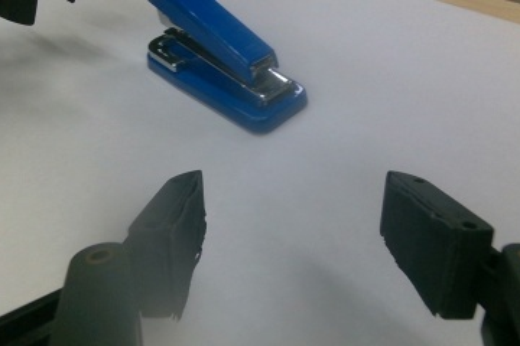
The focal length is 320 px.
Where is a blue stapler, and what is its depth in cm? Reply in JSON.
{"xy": [208, 55], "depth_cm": 21.2}
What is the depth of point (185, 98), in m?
0.223
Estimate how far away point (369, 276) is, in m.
0.137
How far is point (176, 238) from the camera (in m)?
0.070
